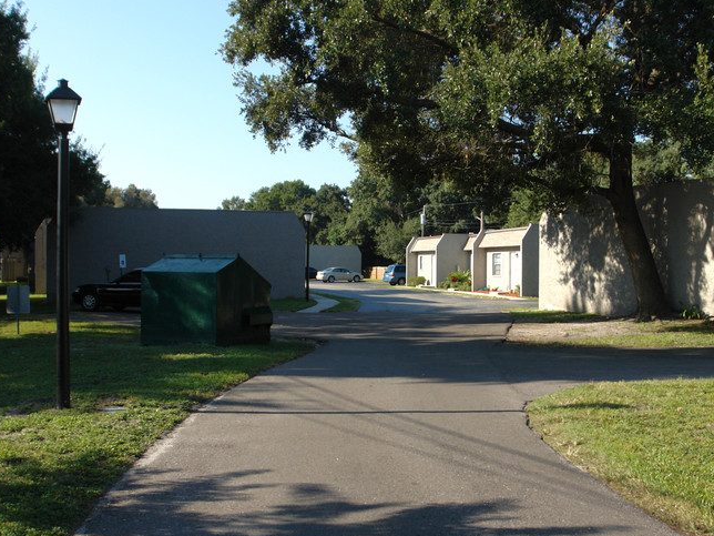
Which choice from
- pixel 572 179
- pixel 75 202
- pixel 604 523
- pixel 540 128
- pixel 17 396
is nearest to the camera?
pixel 604 523

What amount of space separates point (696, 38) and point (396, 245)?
55.9 meters

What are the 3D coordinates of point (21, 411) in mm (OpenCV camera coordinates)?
(-3771, 1618, 9199)

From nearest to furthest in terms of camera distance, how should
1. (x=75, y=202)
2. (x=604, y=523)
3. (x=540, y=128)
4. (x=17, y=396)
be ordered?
(x=604, y=523) < (x=17, y=396) < (x=540, y=128) < (x=75, y=202)

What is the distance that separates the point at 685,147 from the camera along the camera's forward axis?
1491 centimetres

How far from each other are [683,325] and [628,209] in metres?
3.34

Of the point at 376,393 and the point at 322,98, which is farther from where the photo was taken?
the point at 322,98

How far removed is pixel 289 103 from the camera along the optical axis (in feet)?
60.5

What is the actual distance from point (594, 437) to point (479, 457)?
1.26 m

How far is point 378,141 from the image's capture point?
61.7ft

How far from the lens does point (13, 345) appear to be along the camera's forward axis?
639 inches

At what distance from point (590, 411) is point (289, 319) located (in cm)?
1647

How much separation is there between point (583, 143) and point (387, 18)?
5.24m

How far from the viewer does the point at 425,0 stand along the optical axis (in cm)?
1641

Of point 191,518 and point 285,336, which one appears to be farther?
point 285,336

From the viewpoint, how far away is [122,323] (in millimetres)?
22210

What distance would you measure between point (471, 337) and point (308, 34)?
7.99 metres

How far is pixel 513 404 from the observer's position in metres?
9.46

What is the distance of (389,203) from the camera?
77686 mm

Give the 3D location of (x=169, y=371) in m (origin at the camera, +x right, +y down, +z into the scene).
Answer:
(-2.82, 1.56, 12.13)

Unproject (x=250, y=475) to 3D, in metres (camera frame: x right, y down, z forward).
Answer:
(-0.87, 1.70, 6.53)

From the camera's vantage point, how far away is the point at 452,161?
1960 cm

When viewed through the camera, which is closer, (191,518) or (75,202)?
(191,518)
